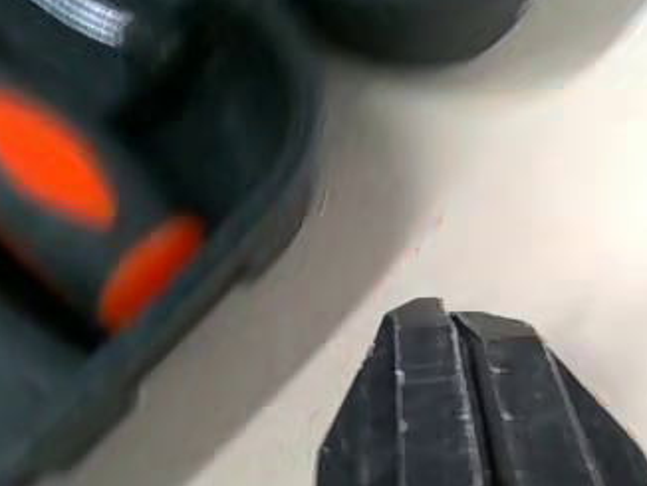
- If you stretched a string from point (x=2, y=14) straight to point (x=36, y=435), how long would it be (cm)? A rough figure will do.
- approx 9 cm
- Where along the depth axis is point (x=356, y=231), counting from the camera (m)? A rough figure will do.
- Close to 0.16 m.
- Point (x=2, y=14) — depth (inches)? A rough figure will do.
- It's about 6 in away.
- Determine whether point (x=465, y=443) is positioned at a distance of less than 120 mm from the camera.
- Yes.
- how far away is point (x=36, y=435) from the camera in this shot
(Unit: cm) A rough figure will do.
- 12 cm or so.
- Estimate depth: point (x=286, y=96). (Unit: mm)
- 143 mm or so.
